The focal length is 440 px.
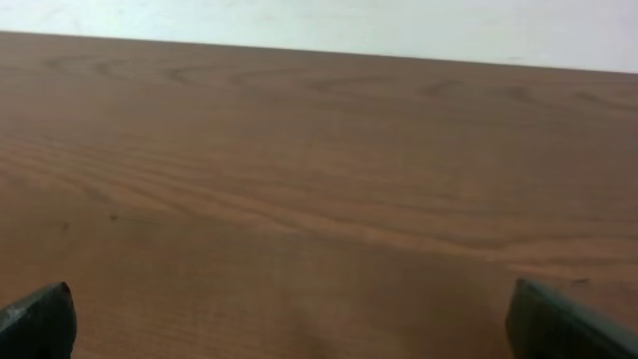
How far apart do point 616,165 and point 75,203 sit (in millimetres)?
475

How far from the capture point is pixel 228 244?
329 millimetres

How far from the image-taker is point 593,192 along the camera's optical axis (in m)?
0.379

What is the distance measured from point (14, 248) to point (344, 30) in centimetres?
45.9

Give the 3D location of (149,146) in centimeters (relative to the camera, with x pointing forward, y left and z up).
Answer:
(43.0, 17.0, 3.3)

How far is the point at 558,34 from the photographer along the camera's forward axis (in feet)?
1.779

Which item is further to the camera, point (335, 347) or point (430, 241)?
point (430, 241)

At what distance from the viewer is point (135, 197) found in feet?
1.209

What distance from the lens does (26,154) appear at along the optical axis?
0.416 metres

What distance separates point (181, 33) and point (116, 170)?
1.090ft

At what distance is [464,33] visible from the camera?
0.565 meters

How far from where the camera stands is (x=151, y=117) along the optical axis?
0.473m

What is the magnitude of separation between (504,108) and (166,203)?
36.5 centimetres

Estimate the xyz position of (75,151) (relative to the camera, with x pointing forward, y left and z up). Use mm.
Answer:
(421, 243, 28)

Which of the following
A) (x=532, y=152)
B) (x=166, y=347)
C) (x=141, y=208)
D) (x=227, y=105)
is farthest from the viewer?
(x=227, y=105)

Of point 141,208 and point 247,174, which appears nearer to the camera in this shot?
point 141,208

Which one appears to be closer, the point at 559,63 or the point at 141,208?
the point at 141,208

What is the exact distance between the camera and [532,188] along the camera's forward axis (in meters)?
0.383

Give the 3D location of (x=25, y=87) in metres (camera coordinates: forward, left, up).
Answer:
(0.531, 0.378, 0.117)

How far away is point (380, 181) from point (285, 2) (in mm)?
329

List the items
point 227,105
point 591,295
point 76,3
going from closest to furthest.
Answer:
point 591,295
point 227,105
point 76,3

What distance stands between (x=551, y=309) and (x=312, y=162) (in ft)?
1.081

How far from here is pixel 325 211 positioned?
0.358 metres
